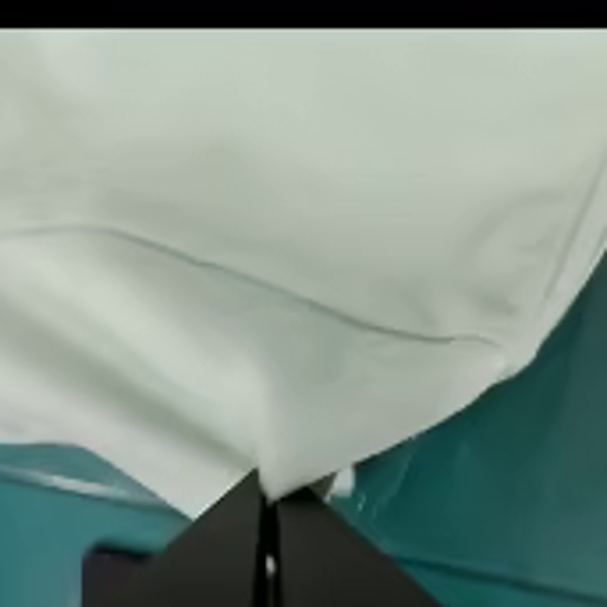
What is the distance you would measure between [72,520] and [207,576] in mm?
245

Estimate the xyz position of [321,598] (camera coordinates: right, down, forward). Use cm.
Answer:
(0.3, 4.1, 11.2)

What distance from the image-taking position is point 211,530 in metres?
0.131

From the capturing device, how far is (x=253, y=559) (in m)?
0.121

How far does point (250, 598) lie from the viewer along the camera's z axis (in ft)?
0.370

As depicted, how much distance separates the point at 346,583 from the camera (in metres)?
0.113

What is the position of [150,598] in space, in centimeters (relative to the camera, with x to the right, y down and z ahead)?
(-2.0, 4.0, 10.6)

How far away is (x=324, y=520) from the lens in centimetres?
13.8

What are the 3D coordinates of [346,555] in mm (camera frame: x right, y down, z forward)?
(7, 39, 123)

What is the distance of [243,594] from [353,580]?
0.016 m

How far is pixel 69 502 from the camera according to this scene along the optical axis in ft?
1.098

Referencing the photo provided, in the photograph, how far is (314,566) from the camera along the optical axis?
0.121 metres

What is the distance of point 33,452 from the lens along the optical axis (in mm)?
332

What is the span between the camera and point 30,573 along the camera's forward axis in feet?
1.136
